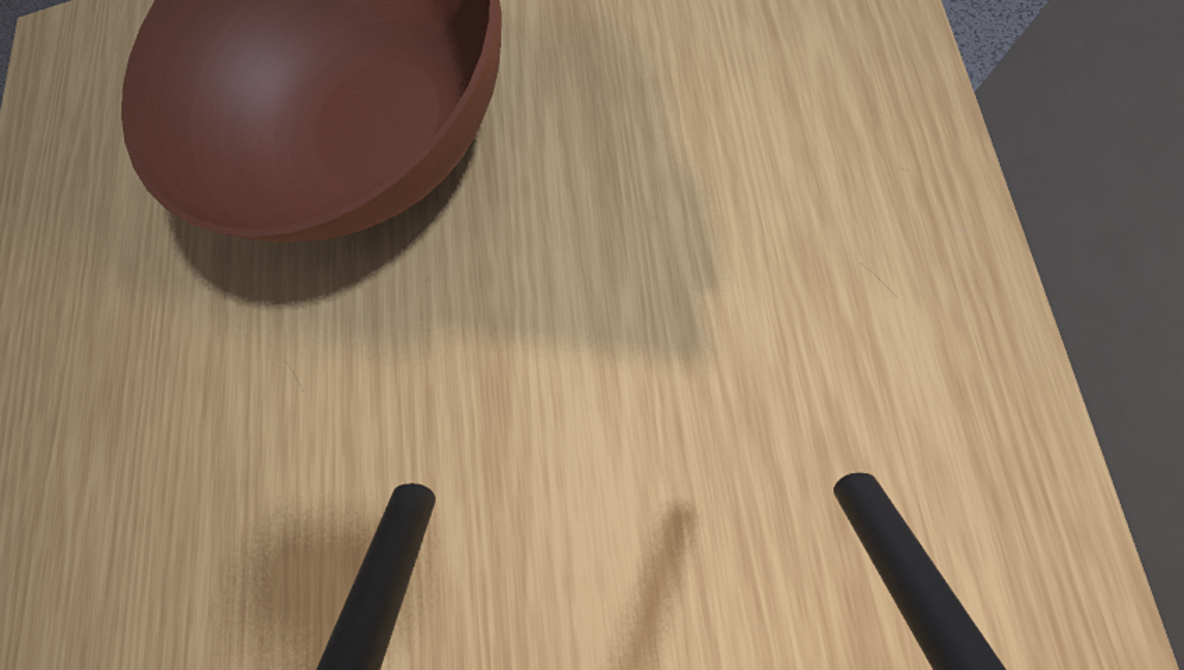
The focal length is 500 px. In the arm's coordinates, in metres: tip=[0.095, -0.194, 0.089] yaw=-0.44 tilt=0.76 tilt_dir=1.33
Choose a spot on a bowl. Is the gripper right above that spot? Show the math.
Bowl: pixel (305, 109)
Spot straight below the gripper: (655, 472)
Gap right in the image ≈ -0.176 m
Gap up in the image ≈ 0.189 m
Image right, in the arm's axes = (cos(yaw), sin(yaw)) = (cos(-0.44), sin(-0.44)) = (0.905, -0.426)
Image up, in the arm's axes = (-sin(yaw), cos(yaw)) = (0.426, 0.905)
Move = gap right * image right + gap up * image up = -0.176 * (0.905, -0.426) + 0.189 * (0.426, 0.905) = (-0.079, 0.246) m
New position = tip + move = (0.095, -0.194) + (-0.079, 0.246) = (0.016, 0.052) m
Distance to move = sqrt((-0.079)^2 + 0.246^2) = 0.258 m
Lined up (within 0.02 m)? 0.258 >= 0.02, so no
